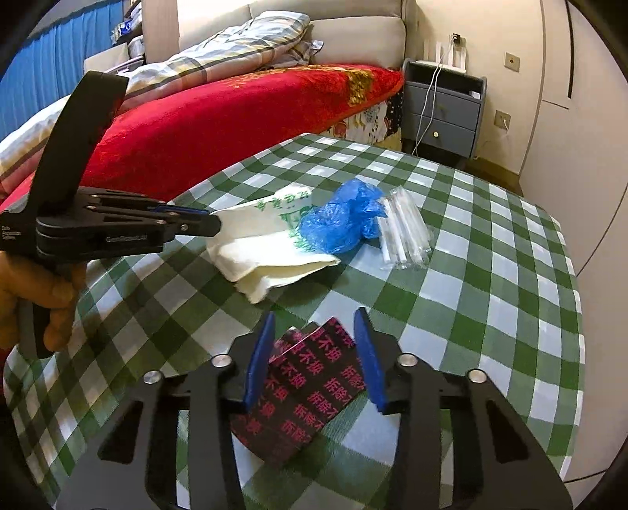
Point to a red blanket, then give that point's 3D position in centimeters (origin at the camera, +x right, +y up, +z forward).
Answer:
(220, 118), at (-13.1, 19.6, 27.9)

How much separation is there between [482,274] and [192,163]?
1.128 feet

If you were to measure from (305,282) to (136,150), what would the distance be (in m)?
0.25

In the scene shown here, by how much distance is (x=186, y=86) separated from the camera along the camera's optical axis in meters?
0.45

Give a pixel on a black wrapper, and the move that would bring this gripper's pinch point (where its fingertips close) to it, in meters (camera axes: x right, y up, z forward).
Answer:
[310,377], offset (-0.003, -0.022, -0.020)

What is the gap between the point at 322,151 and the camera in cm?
35.8

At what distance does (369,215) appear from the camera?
186 millimetres

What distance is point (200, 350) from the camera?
0.14 metres

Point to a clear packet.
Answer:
[404, 232]

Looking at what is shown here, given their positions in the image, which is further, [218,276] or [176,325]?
[218,276]

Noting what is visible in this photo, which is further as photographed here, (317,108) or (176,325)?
(317,108)

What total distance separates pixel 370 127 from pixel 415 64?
1.493 feet

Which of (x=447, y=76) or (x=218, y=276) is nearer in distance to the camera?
(x=218, y=276)

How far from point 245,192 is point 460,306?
0.25 meters

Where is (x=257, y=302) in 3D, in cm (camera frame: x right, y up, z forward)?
(-4.0, -3.2, 16.7)

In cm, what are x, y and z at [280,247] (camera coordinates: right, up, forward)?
(-2.6, 0.8, 18.8)

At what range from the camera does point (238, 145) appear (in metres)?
0.31

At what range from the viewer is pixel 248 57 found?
21.87 inches

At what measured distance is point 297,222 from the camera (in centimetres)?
20.4

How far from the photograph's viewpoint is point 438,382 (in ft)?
0.20
